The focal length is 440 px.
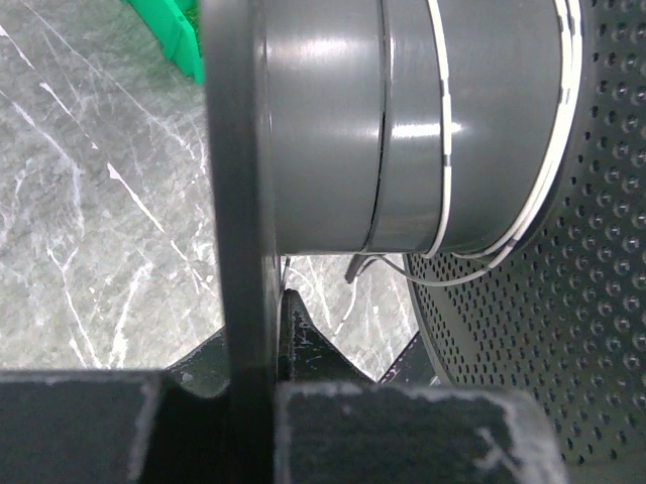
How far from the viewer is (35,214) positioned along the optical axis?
0.43 metres

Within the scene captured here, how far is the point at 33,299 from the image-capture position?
1.365 ft

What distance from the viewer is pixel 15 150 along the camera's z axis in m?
0.44

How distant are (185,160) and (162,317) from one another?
0.20 meters

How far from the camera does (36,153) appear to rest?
0.45 meters

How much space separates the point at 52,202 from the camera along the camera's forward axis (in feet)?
1.46

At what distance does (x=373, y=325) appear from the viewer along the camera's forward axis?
0.62 m

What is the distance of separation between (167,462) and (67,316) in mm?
467

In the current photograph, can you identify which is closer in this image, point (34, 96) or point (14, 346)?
point (14, 346)

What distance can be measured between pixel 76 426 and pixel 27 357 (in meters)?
0.47

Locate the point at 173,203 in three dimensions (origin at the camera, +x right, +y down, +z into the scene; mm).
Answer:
(-181, -47, 514)

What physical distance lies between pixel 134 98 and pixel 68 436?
22.33 inches

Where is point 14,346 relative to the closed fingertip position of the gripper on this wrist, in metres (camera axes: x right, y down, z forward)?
(-0.282, 0.083, 0.250)

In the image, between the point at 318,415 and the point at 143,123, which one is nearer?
the point at 318,415

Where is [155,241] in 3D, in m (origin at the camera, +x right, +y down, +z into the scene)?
(-0.194, -0.001, 0.493)

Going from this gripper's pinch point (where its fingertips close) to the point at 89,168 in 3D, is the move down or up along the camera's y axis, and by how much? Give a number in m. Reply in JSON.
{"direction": "up", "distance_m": 0.101}

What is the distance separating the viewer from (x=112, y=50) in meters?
0.52

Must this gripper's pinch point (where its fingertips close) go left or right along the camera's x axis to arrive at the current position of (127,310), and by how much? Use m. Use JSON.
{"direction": "left", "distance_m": 0.197}

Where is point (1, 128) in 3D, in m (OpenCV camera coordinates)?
(-0.340, -0.120, 0.437)

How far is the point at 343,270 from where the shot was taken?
0.62 metres

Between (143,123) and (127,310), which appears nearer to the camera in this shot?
(127,310)

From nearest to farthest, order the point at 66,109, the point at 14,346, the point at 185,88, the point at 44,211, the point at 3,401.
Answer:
the point at 3,401
the point at 14,346
the point at 44,211
the point at 66,109
the point at 185,88

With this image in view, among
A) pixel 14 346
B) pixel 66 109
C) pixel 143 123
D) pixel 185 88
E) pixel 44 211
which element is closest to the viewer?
pixel 14 346

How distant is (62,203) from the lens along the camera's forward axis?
1.478 feet

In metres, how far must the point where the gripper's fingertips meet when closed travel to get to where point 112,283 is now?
0.38

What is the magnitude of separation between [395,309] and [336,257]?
0.12 metres

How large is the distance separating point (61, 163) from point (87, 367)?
0.22 m
